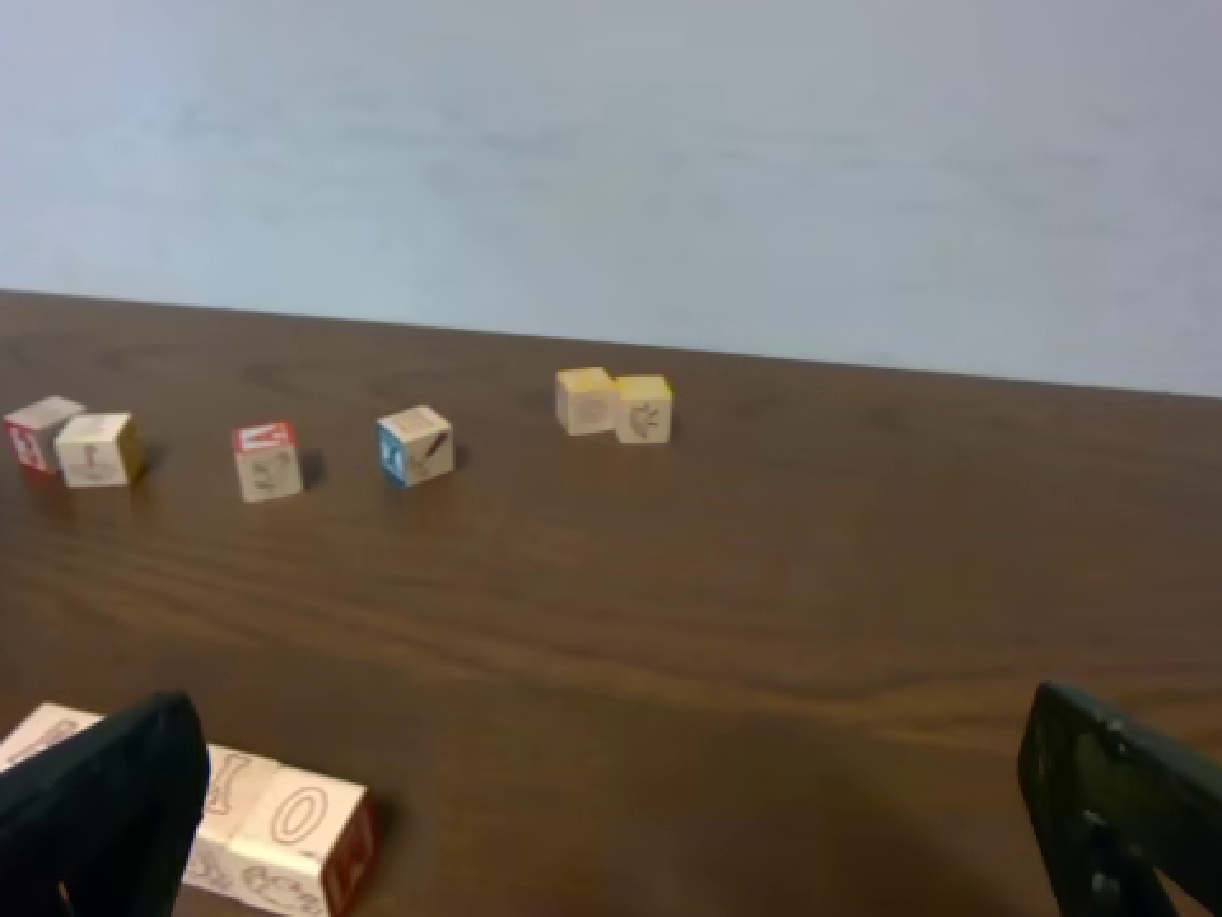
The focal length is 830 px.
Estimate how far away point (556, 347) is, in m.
0.599
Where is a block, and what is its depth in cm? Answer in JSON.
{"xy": [413, 431], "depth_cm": 43.5}
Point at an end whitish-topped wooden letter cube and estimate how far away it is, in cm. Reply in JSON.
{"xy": [260, 444], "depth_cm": 41.7}
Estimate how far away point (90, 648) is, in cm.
33.1
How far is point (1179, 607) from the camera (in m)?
0.371
